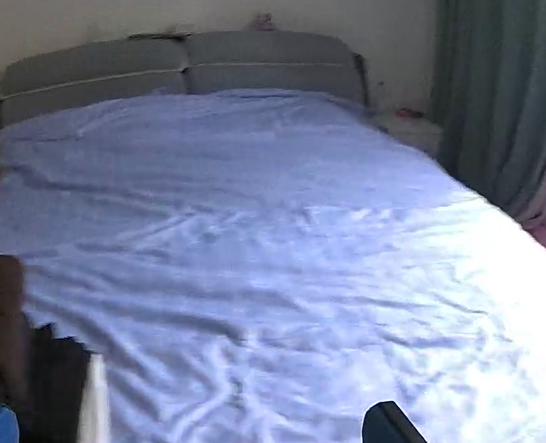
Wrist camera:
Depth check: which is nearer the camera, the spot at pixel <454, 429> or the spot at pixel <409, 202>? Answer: the spot at pixel <454, 429>
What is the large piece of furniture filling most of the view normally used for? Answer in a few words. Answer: Sleeping or resting
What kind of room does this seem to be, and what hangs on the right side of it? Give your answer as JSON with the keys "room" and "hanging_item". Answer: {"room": "bedroom", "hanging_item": "curtain"}
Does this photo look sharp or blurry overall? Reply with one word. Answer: Blurry
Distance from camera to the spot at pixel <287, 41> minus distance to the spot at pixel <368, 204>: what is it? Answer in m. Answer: 0.900 m
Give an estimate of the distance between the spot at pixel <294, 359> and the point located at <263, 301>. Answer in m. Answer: 0.143 m
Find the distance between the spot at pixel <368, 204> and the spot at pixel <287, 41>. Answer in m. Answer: 1.272 m
